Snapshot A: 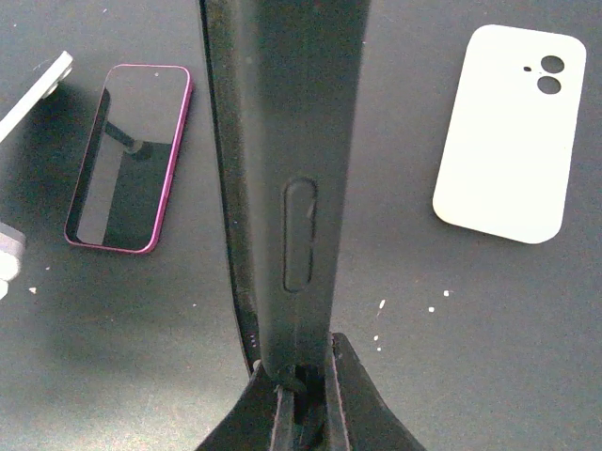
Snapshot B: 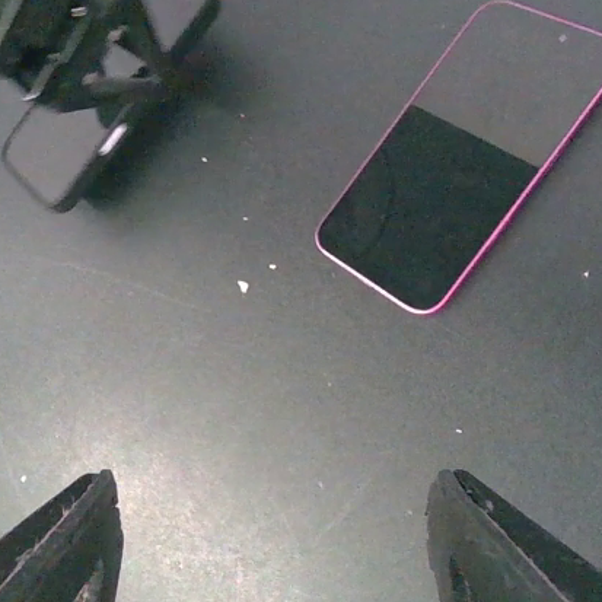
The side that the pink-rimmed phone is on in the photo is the right.
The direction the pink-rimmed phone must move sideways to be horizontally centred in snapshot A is right.
